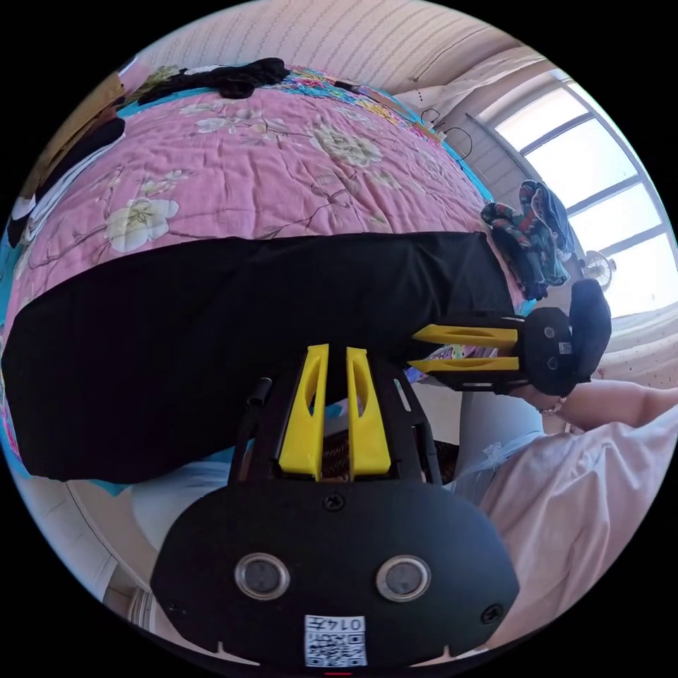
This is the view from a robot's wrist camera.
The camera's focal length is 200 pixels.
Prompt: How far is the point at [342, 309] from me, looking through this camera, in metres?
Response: Approx. 0.238 m.

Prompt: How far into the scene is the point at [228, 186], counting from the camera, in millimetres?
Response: Approx. 200 mm.

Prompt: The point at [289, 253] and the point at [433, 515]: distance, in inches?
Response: Approx. 10.0 in.

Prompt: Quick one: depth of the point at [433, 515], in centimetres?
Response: Approx. 4.1 cm.

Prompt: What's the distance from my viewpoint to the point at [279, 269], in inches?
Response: Approx. 8.2 in.

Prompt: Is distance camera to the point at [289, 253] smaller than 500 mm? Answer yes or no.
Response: Yes.

